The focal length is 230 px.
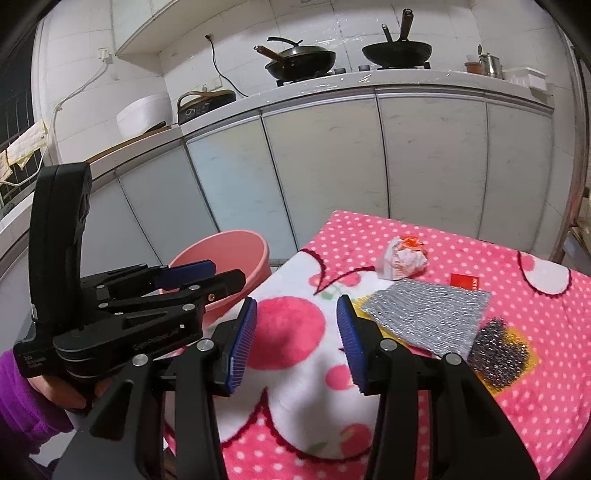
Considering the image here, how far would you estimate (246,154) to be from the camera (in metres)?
0.806

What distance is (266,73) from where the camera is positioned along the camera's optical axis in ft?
3.429

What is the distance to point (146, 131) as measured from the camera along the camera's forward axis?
0.670 meters

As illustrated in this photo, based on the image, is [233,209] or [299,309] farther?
[233,209]

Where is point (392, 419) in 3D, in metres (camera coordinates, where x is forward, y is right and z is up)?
(0.043, 0.026, -0.047)

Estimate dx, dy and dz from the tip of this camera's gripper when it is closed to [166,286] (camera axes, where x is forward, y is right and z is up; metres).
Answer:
(0.040, -0.112, 0.001)

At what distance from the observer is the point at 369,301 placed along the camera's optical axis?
226mm

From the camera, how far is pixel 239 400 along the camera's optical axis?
0.608 feet

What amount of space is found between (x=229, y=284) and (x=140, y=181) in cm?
73.8

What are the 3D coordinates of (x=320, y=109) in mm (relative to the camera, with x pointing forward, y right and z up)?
(641, 78, 435)

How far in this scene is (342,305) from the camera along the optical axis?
11.3 cm

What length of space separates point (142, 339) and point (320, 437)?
0.539 feet

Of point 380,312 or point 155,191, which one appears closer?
point 380,312

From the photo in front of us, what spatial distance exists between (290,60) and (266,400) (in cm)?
102.0

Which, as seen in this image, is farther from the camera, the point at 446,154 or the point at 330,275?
the point at 446,154

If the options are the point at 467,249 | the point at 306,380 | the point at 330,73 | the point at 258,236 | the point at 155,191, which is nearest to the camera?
the point at 306,380

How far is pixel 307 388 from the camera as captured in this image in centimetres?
18.7

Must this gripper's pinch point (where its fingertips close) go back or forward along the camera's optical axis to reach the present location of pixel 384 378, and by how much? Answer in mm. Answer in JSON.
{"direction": "back", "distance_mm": 67}

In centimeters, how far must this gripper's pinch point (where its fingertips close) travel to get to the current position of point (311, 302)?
15.6

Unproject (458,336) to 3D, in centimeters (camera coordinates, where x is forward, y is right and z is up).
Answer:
(14.6, 13.9, -7.9)

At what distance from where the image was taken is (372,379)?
0.063m

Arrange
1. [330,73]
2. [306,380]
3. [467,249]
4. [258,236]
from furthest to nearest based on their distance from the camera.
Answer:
[330,73] > [258,236] > [467,249] > [306,380]

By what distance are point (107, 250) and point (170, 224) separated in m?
0.299

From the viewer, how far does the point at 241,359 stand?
8.2 cm

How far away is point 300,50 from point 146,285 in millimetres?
1004

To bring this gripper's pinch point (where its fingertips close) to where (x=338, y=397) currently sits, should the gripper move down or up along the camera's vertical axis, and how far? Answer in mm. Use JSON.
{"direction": "down", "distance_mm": 104}

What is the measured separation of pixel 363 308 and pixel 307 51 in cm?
96.9
